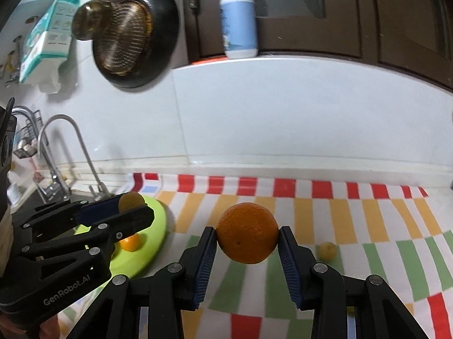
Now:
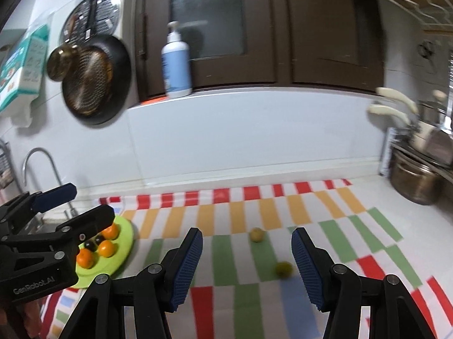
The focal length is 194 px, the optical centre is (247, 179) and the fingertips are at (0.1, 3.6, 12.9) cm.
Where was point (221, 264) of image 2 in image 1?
[278, 287]
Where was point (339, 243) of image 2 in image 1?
[414, 272]
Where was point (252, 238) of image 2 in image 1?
[320, 254]
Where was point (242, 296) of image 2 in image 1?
[296, 335]
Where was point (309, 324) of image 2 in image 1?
out of view
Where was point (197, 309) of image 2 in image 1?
out of view
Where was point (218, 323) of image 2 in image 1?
out of view
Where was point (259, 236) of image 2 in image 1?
[330, 255]
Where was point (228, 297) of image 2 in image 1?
[280, 335]
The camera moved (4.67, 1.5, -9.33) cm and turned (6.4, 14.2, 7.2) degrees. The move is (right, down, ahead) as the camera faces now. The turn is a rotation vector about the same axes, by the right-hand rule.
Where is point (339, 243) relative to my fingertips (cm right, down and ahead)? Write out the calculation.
In image 1: (414, 272)
Lens distortion: too large to triangulate
Depth by eye ~ 31.8 cm
Right of the camera ~ 17.1 cm
Down from the camera ~ 11.8 cm
Offset = (right, down, depth) - fingertips = (17.1, 11.8, 31.8) - (0.1, 3.6, 12.9) = (17.0, 8.2, 18.9) cm
Would closing now pinch that exact spot? no
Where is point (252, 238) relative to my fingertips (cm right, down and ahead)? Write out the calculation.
In image 1: (320, 254)
Lens distortion: too large to triangulate
Depth by eye ~ 33.4 cm
Right of the camera ~ 0.9 cm
Down from the camera ~ 10.4 cm
Offset = (right, down, depth) - fingertips = (0.9, 10.4, 33.4) - (0.1, 3.6, 12.9) = (0.8, 6.8, 20.5) cm
Would closing now pinch that exact spot? no
